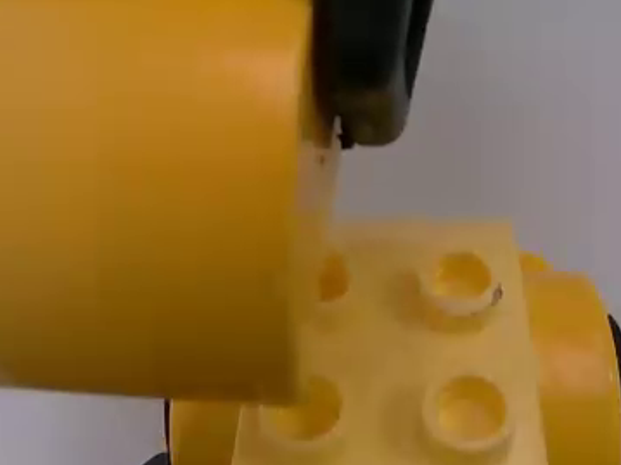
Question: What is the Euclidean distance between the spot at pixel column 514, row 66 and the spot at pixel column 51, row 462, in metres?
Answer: 0.138 m

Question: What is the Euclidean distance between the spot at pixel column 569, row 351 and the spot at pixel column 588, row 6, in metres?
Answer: 0.141 m

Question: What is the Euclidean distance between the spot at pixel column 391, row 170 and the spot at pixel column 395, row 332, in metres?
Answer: 0.081 m

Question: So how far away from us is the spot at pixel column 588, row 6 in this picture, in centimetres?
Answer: 18.6 cm

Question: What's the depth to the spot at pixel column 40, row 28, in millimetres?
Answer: 40 mm

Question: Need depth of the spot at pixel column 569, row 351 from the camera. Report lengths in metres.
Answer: 0.080 m

